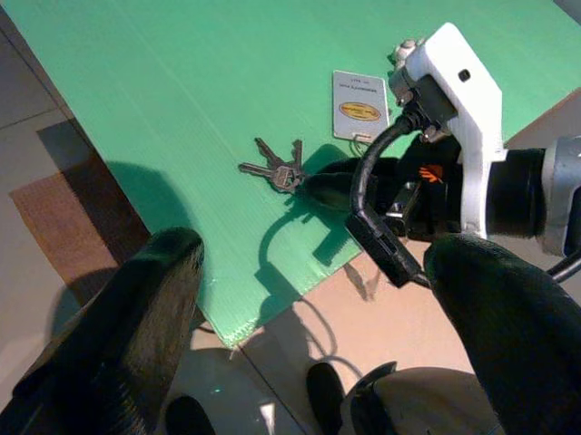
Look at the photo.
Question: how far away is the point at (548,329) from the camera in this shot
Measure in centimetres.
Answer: 6.2 centimetres

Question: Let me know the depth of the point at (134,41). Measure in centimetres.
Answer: 29.4 centimetres

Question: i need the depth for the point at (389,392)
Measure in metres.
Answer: 0.348 metres

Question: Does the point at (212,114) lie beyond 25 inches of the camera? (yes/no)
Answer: no

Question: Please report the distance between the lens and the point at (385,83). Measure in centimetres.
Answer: 34.4 centimetres

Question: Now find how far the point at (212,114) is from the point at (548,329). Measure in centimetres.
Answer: 26.3 centimetres

